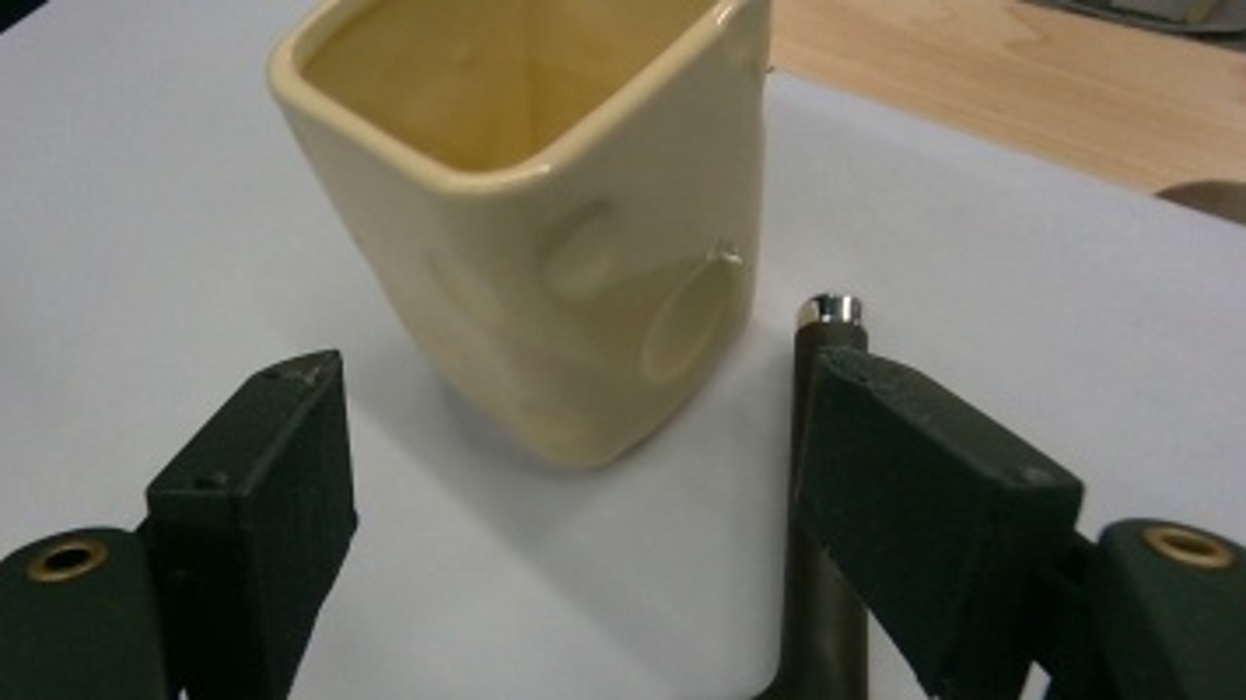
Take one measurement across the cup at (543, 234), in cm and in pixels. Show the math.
Actual span ≈ 9.7 cm
Endpoints: (351, 234), (757, 234)
Apparent span = 757 - 351 = 406 px
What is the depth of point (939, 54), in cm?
30.2
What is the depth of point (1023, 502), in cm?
7.1
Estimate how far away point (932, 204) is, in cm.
24.1
